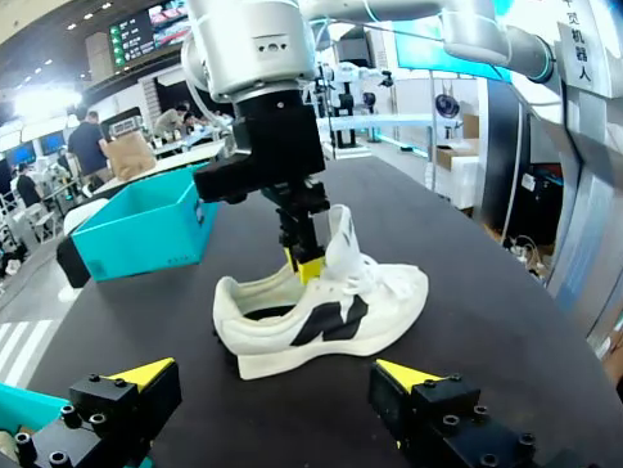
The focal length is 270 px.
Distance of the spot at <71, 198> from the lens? 383 cm.
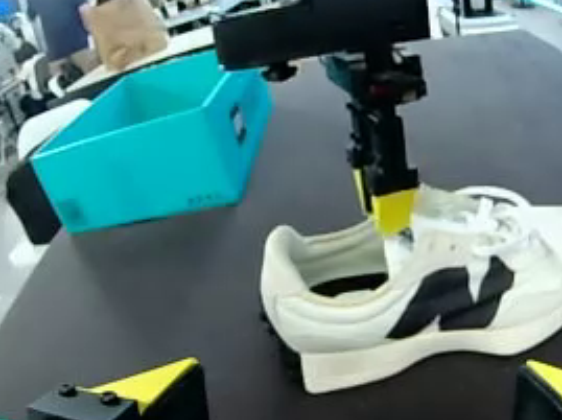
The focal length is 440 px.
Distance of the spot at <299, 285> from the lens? 29 cm.
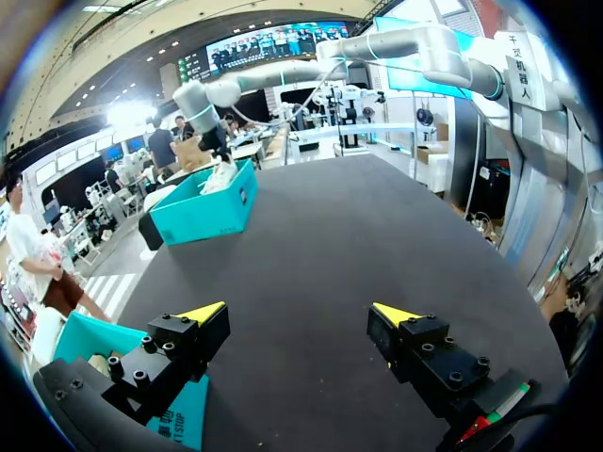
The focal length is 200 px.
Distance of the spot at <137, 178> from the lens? 419 cm.
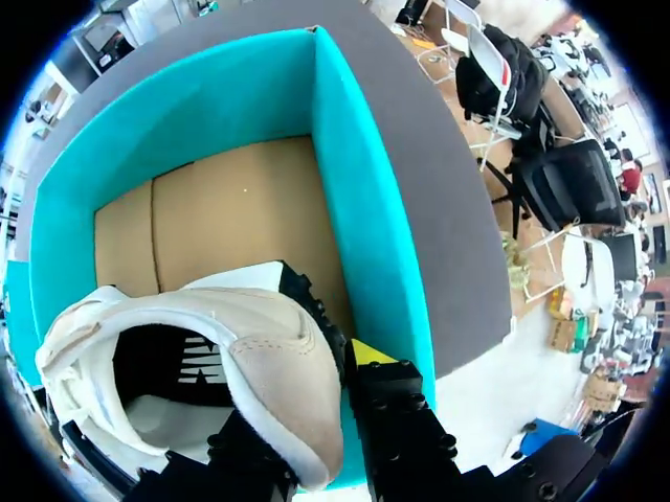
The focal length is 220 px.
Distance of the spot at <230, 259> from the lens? 21 cm.
